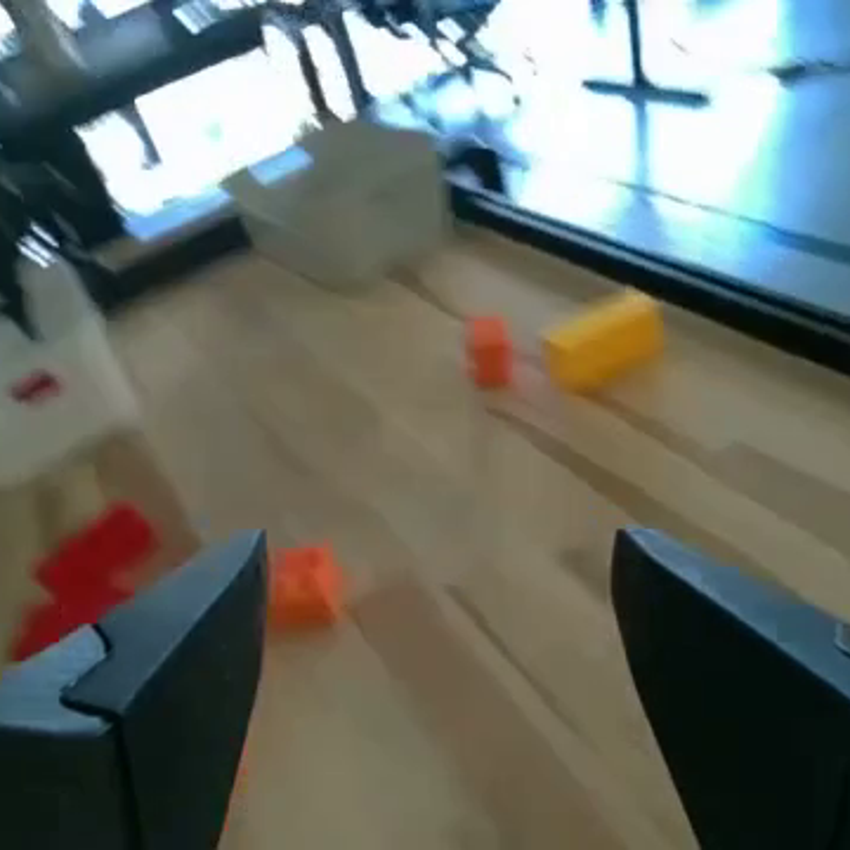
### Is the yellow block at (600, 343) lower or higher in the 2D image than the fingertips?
higher

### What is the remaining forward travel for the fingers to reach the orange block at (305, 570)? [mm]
217 mm

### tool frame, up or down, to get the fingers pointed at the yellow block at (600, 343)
down

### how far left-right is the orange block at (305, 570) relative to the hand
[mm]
43 mm left

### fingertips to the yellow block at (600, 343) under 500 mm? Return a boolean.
true

